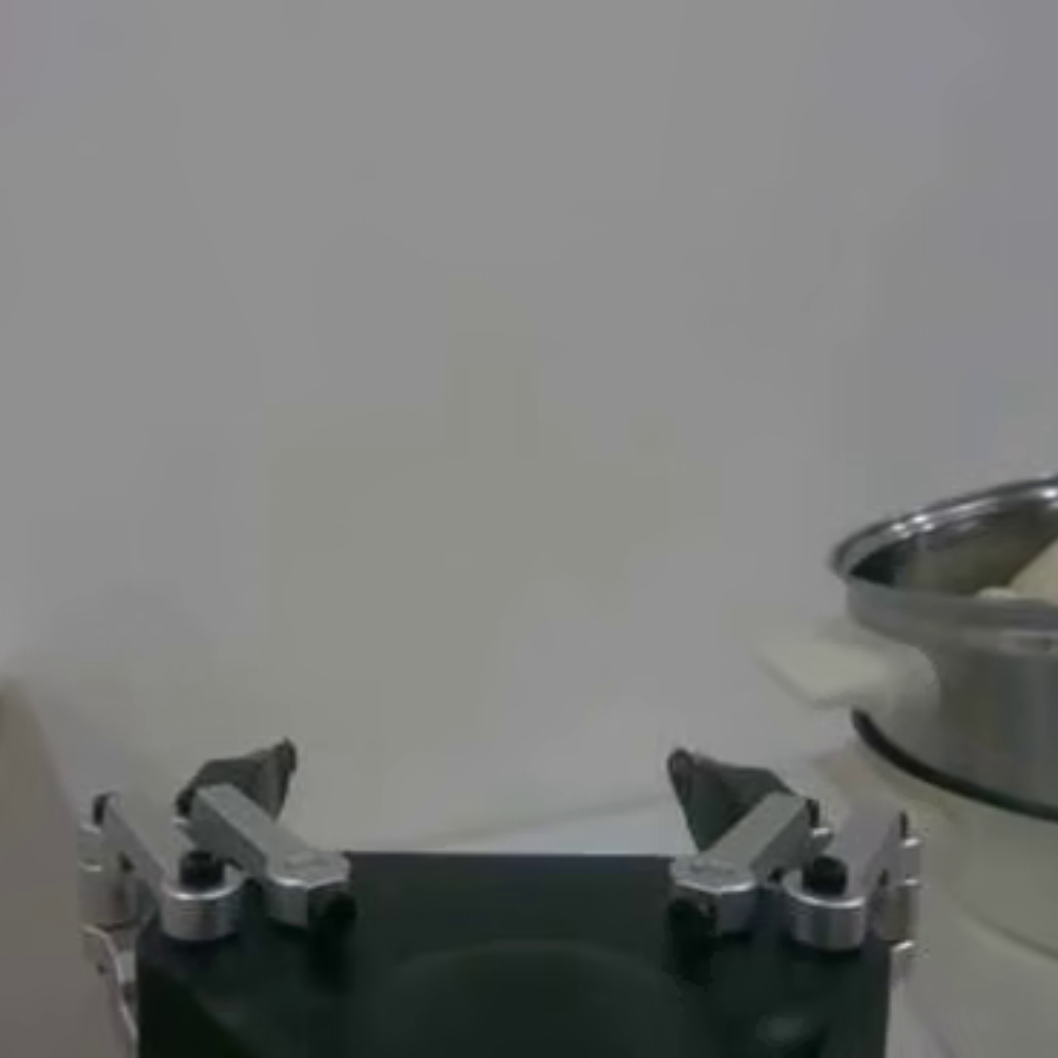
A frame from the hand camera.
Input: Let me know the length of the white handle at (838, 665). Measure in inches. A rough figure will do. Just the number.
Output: 3
